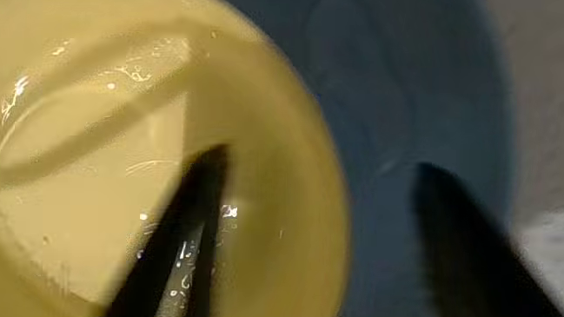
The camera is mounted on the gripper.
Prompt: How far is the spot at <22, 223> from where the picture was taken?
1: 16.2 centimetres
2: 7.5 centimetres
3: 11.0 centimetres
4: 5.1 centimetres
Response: 1

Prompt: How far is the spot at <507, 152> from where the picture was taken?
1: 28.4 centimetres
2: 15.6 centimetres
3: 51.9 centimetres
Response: 2

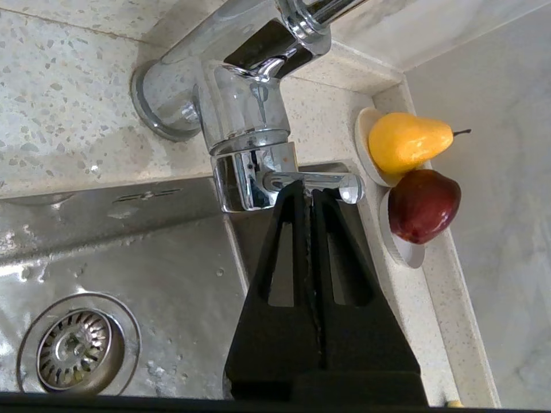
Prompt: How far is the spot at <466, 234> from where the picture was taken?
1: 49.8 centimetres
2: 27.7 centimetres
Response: 1

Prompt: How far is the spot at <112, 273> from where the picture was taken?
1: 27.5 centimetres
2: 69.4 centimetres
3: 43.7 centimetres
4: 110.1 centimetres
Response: 3

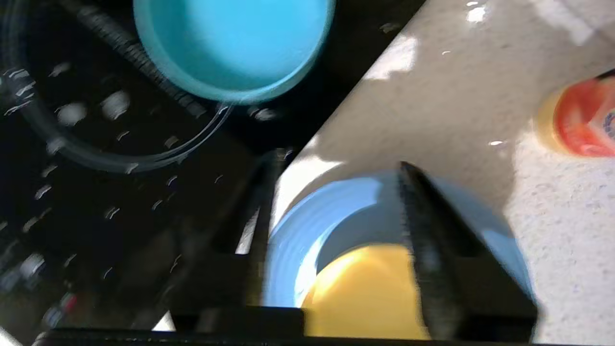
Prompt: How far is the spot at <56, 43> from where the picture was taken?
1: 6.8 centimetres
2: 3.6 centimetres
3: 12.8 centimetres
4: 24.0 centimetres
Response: 4

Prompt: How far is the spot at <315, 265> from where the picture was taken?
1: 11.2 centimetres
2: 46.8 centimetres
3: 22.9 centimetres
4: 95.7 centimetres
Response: 3

